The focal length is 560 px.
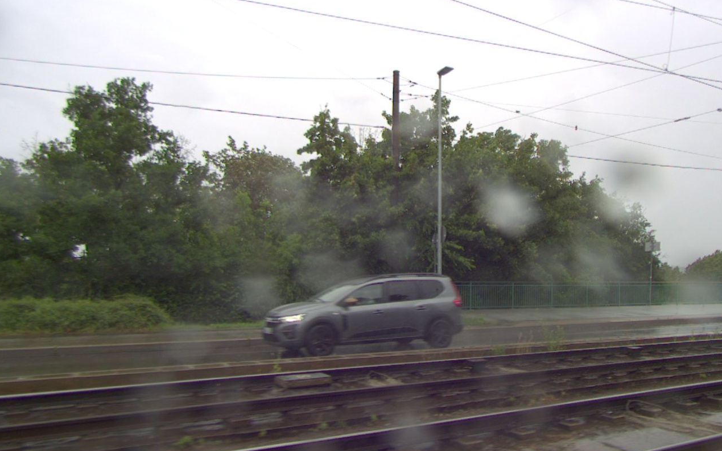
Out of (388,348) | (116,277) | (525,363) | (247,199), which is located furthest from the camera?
(247,199)

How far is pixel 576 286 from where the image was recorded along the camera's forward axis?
3112 centimetres

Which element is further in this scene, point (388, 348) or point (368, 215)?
point (368, 215)

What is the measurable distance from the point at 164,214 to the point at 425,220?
11.1 metres

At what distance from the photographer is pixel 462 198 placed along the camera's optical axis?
2842 centimetres

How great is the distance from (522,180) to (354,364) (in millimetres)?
24349

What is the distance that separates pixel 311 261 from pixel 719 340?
15781 mm

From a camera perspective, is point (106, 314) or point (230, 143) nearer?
point (106, 314)

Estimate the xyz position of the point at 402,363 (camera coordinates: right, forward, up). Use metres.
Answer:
(0.65, 8.61, -2.08)

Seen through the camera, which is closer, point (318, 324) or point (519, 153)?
point (318, 324)

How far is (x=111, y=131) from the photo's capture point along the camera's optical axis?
2104cm

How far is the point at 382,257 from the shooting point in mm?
25211

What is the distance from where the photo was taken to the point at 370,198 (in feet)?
81.6

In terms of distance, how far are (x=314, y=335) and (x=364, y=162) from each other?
14582 mm

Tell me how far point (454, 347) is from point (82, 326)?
9.35 meters

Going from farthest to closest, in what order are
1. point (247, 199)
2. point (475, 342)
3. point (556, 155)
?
point (247, 199) > point (556, 155) > point (475, 342)

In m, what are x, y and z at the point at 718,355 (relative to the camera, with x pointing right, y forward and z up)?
(6.55, 9.86, -2.28)

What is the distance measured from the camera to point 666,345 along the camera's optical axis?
11.8 meters

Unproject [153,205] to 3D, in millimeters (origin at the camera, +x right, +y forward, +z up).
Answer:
(-8760, 24289, 785)

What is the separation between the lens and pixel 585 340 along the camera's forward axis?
11756 mm

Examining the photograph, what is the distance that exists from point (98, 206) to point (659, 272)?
57708 millimetres

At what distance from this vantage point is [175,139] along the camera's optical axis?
79.2 ft

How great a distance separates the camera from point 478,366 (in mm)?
8989
